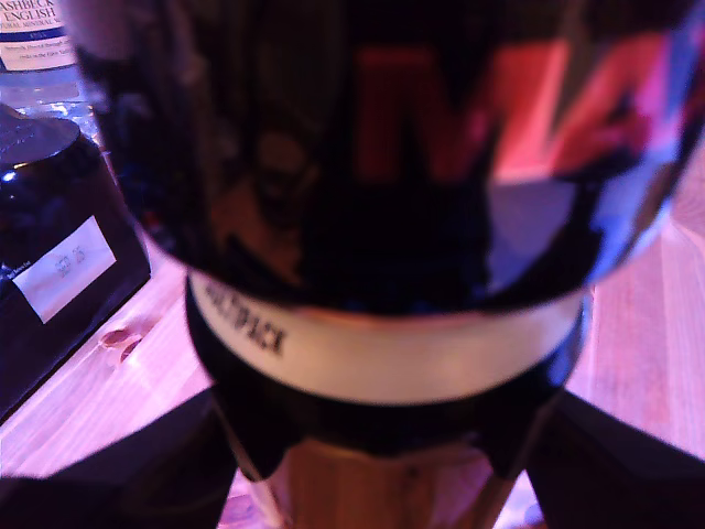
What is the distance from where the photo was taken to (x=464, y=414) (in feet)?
0.202

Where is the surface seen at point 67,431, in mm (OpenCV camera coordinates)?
(-170, 93, 290)

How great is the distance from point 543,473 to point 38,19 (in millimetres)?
499

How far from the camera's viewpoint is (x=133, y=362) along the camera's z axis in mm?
325

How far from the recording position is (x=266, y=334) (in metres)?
0.060

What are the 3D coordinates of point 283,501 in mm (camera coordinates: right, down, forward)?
(-13, 39, 83)

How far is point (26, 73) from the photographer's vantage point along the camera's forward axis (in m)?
0.434

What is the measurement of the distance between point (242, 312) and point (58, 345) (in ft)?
1.020

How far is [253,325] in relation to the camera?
2.40 inches

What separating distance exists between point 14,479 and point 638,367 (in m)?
0.346

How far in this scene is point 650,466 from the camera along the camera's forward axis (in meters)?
0.080

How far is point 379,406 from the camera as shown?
0.059 meters

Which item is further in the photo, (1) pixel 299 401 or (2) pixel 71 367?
(2) pixel 71 367

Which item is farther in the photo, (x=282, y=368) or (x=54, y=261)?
(x=54, y=261)

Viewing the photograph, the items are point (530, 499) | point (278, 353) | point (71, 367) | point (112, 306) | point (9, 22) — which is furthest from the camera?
point (9, 22)

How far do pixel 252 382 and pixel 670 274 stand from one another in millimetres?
406

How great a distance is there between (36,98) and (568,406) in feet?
1.706

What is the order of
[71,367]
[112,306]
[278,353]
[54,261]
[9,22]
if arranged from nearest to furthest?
[278,353] → [54,261] → [71,367] → [112,306] → [9,22]

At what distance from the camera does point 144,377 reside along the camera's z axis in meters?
0.317

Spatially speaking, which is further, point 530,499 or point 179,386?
point 179,386

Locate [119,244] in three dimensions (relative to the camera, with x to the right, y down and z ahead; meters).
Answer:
(-0.164, -0.018, 0.342)

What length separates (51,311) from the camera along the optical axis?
0.303m

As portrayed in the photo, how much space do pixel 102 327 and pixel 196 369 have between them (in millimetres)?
80
